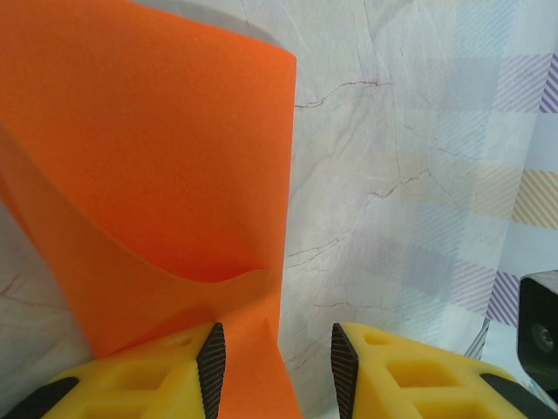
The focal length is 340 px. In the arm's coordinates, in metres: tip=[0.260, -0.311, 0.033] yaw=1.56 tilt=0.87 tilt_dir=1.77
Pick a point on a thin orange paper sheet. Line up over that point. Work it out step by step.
Thin orange paper sheet: at (146, 118)
Spot straight below the gripper: (248, 324)
Gap right in the picture: about -0.024 m
Gap up in the picture: about 0.059 m
Picture right, in the arm's axes = (cos(yaw), sin(yaw)) = (cos(1.56), sin(1.56)) = (0.011, 1.000)
Picture up, in the arm's axes = (-sin(yaw), cos(yaw)) = (-1.000, 0.011)
Move = gap right * picture right + gap up * picture up = -0.024 * (0.011, 1.000) + 0.059 * (-1.000, 0.011) = (-0.059, -0.023) m
New position = tip + move = (0.260, -0.311) + (-0.059, -0.023) = (0.201, -0.334) m
Length of the move = sqrt((-0.059)^2 + (-0.023)^2) = 0.063 m
Already lined up (within 0.02 m)? 0.063 >= 0.02, so no
